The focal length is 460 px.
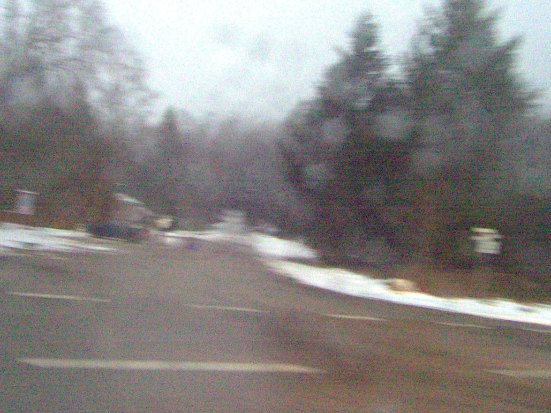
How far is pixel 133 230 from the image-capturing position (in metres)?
29.3

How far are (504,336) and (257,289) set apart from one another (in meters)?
6.14

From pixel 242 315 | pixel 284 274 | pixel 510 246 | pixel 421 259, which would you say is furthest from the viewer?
pixel 510 246

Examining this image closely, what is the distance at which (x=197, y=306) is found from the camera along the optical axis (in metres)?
8.38

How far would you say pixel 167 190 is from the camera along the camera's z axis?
195ft

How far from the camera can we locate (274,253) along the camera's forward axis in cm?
3872

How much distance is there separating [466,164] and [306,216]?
1046 cm

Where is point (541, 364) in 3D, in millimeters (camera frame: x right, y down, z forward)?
(4237, 2436, 7407)

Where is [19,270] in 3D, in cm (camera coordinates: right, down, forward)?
(-584, 141, 1029)

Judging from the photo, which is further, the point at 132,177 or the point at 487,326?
the point at 132,177

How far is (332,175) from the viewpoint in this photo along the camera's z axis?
3075cm

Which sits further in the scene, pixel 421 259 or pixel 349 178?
pixel 349 178

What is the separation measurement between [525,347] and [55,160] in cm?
2798

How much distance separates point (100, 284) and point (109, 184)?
1035 inches

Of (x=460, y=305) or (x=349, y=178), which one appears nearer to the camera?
(x=460, y=305)

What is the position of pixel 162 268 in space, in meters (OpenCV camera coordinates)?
(-3.76, 2.00, 15.22)

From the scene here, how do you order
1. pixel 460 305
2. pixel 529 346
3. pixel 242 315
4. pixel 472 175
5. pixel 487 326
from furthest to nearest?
pixel 472 175, pixel 460 305, pixel 487 326, pixel 529 346, pixel 242 315

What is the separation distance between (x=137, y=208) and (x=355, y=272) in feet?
57.5

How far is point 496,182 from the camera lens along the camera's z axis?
31700 mm

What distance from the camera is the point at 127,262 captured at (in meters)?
16.2

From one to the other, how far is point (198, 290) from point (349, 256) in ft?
99.3

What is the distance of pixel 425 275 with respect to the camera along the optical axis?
1946cm

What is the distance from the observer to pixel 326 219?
31362 millimetres
